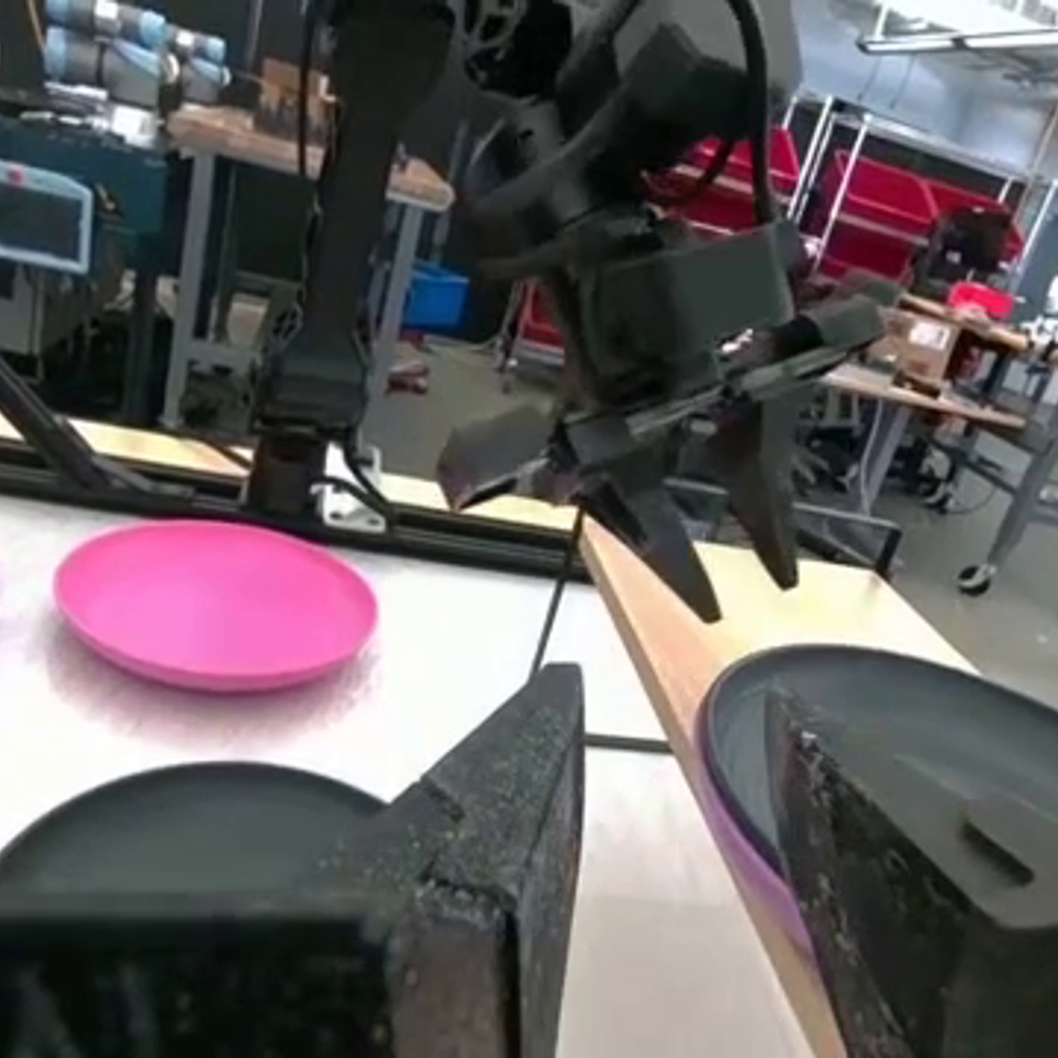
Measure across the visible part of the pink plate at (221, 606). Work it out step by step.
Physical size ~ 18.3 cm
Edges: (60, 605), (374, 605)
Size in the image = 374 - 60 = 314 px
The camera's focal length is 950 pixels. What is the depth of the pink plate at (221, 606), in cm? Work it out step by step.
Depth = focal length * physical size / size in the image = 950 * 18.3 / 314 = 55.4 cm
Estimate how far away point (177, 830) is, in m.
0.416
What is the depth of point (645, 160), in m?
0.333
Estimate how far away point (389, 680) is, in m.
0.588
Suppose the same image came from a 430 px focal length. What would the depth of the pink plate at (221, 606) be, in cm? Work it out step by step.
Depth = focal length * physical size / size in the image = 430 * 18.3 / 314 = 25.1 cm
